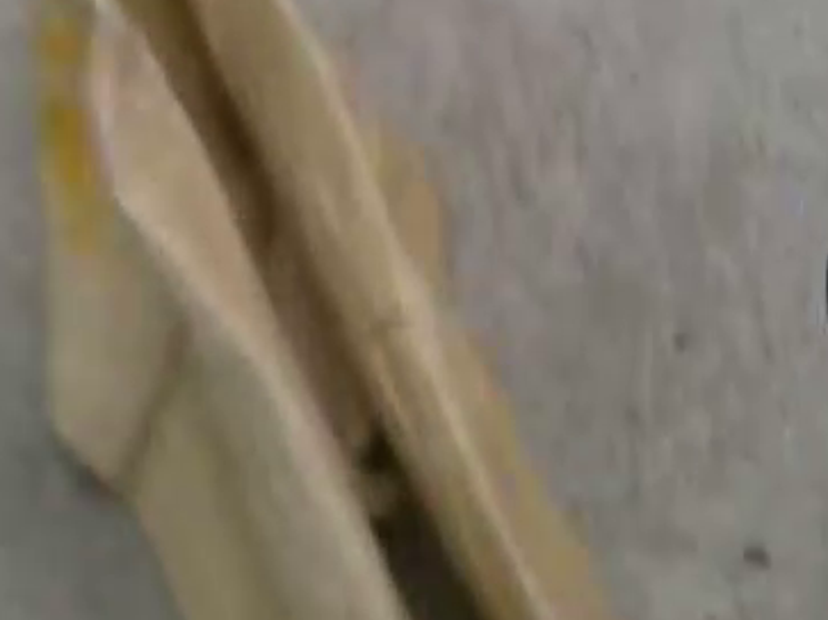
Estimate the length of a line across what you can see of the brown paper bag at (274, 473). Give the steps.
True size ≈ 6.1 cm
Edges: (147, 533), (489, 374)
Size in the image = √((489 − 147)² + (533 − 374)²) = 377 px
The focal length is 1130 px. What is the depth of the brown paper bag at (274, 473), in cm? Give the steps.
Depth = focal length × true size ÷ size in the image = 1130 × 6.1 ÷ 377 = 18.3 cm
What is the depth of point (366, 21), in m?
0.256
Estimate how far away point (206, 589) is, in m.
0.183
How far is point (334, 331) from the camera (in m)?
0.189
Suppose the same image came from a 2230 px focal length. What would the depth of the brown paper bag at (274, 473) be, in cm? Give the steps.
Depth = focal length × true size ÷ size in the image = 2230 × 6.1 ÷ 377 = 36.1 cm
